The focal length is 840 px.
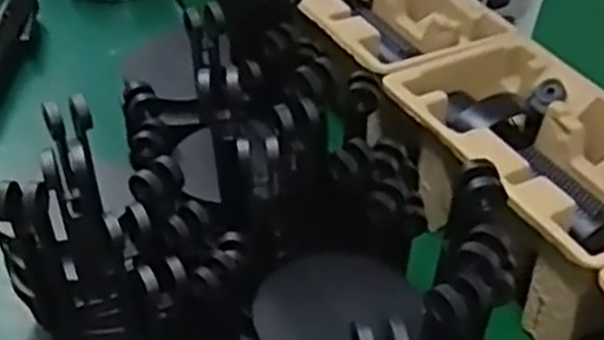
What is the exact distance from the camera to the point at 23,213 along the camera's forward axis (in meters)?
0.432

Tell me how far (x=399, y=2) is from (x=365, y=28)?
0.085 meters

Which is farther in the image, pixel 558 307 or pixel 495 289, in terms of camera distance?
pixel 558 307

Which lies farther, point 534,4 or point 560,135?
point 534,4

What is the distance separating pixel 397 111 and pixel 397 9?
0.502 feet

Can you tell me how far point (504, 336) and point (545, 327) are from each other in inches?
1.38

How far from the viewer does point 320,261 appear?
0.527 meters

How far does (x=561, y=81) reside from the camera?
653 millimetres

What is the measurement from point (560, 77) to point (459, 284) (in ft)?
1.008

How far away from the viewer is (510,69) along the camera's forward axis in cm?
70.4

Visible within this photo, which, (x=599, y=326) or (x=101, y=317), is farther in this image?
(x=599, y=326)

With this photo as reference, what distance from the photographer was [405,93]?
25.07 inches

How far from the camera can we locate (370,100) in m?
0.532

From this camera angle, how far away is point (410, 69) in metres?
0.652

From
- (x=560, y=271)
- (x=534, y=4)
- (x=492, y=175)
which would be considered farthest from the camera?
(x=534, y=4)

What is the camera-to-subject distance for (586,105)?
0.643 meters

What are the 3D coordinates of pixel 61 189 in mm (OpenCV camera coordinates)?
(-129, 10, 446)

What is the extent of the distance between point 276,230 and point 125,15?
1.483 ft

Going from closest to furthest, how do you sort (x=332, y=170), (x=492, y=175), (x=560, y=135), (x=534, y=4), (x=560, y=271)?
1. (x=492, y=175)
2. (x=332, y=170)
3. (x=560, y=271)
4. (x=560, y=135)
5. (x=534, y=4)

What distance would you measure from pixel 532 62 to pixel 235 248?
0.313 meters

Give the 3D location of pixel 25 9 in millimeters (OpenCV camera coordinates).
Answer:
(-274, -159, 828)

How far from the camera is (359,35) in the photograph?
2.280ft

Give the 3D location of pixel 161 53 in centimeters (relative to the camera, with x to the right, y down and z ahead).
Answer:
(-11.6, -9.6, 69.6)
